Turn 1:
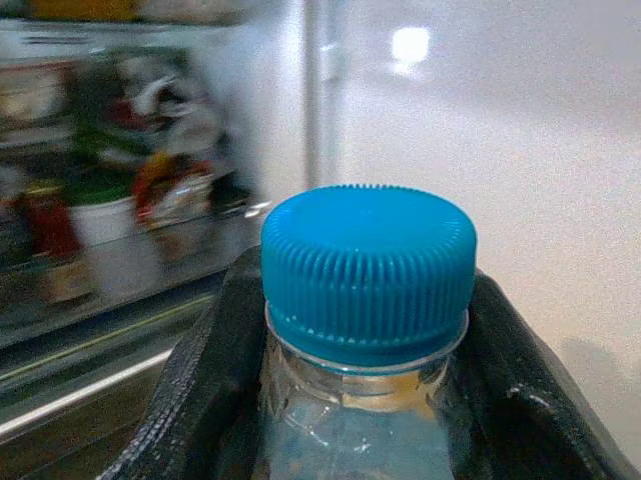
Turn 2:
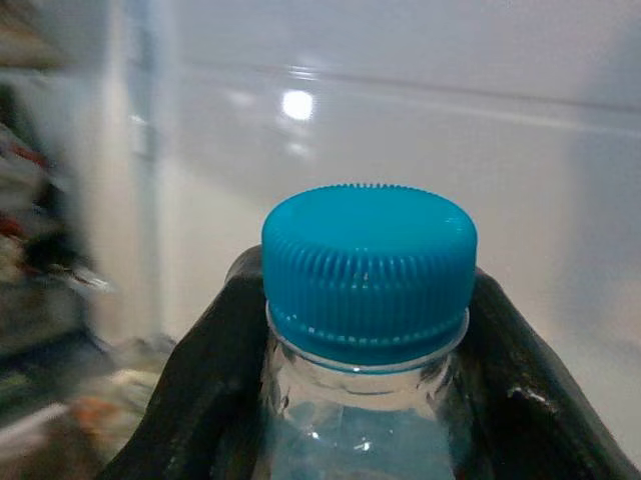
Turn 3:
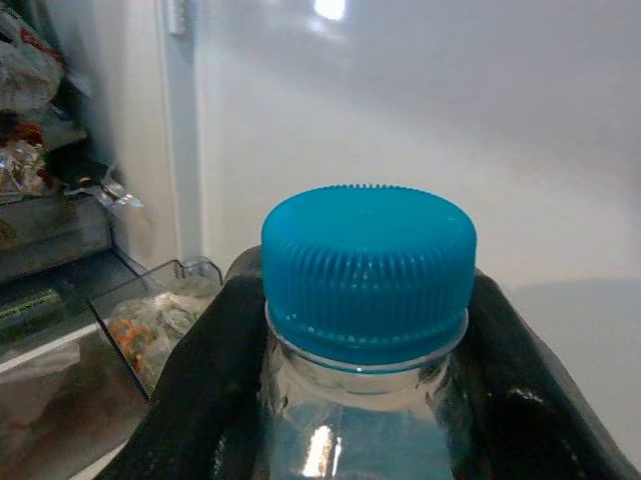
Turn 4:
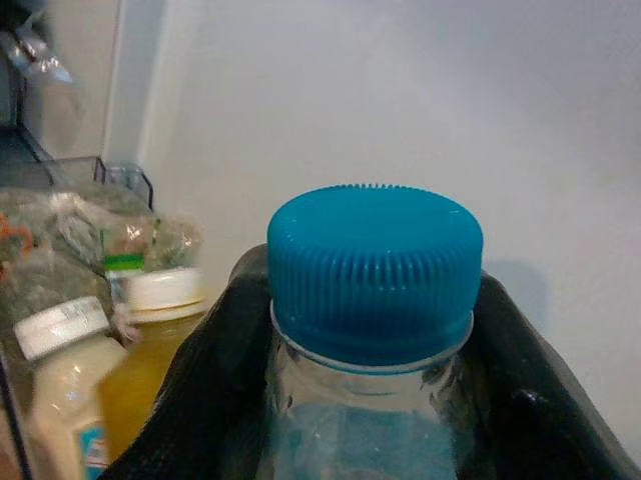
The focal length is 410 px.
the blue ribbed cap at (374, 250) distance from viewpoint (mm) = 58
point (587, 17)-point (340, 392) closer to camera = point (340, 392)
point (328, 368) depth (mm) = 62
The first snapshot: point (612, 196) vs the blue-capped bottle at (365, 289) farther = point (612, 196)
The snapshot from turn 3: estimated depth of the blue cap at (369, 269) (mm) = 56
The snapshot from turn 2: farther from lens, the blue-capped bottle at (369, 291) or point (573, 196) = point (573, 196)
